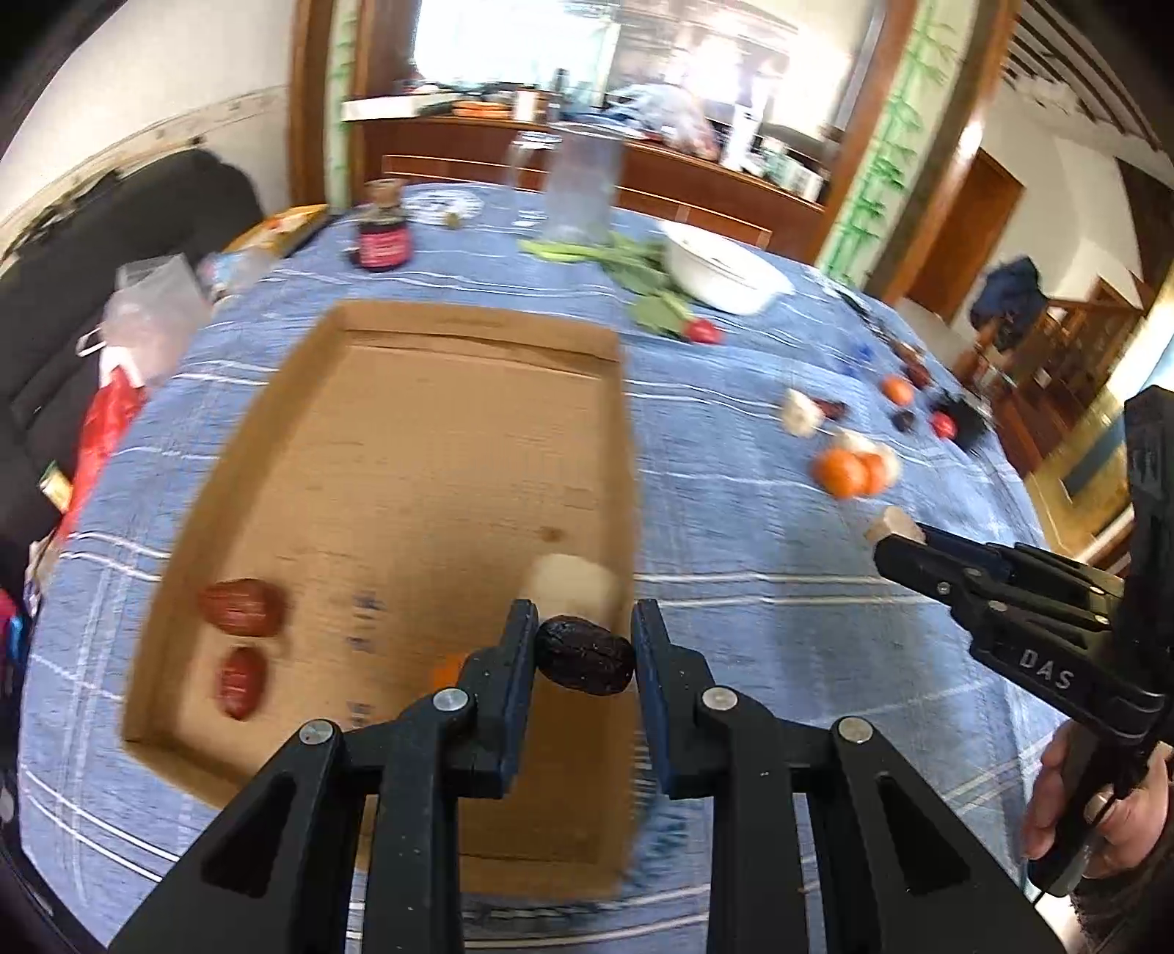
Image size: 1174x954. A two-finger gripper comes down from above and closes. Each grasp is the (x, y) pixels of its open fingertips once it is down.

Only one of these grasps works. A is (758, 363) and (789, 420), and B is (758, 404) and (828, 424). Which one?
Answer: B

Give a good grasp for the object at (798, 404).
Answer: [[770, 398], [823, 437]]

